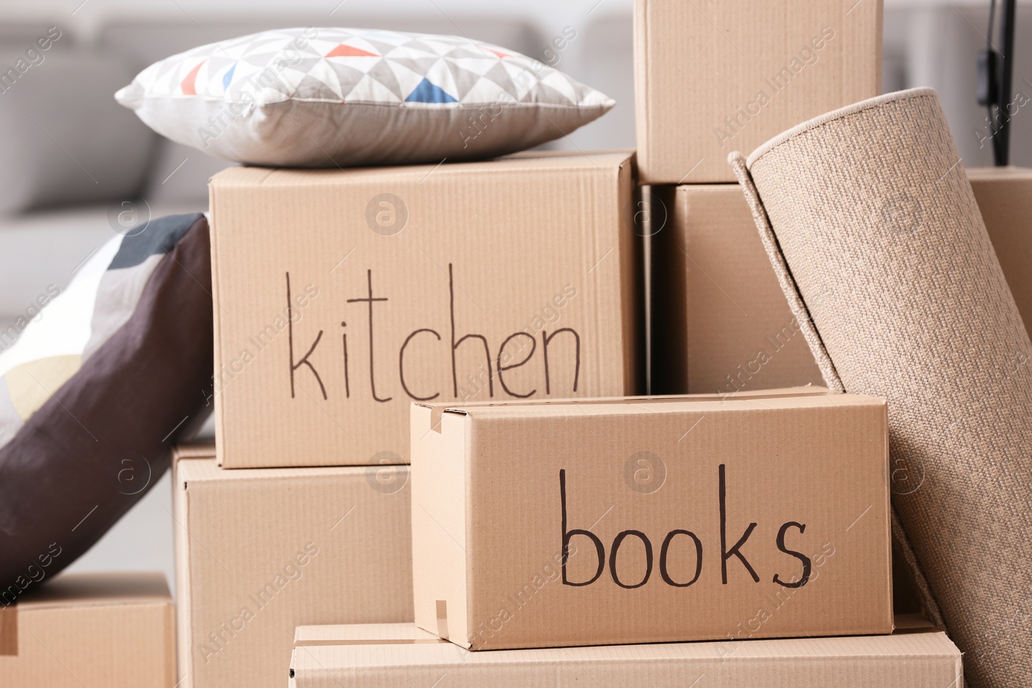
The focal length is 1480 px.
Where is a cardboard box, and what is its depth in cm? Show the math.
Pixel: (651, 520)
Edges: (416, 528), (887, 512)
Size in the image = sqrt((887 - 416)^2 + (528 - 512)^2) = 471 px
True size: about 36.6 cm
Depth = focal length * true size / size in the image = 1480 * 36.6 / 471 = 115.0 cm
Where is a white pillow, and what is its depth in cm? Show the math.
Pixel: (358, 98)
Edges: (115, 94), (610, 102)
Size in the image = sqrt((610 - 115)^2 + (102 - 94)^2) = 495 px
True size: about 43.8 cm
Depth = focal length * true size / size in the image = 1480 * 43.8 / 495 = 131.0 cm
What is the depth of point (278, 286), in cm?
127.2
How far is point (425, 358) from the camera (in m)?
1.280
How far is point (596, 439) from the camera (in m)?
1.143
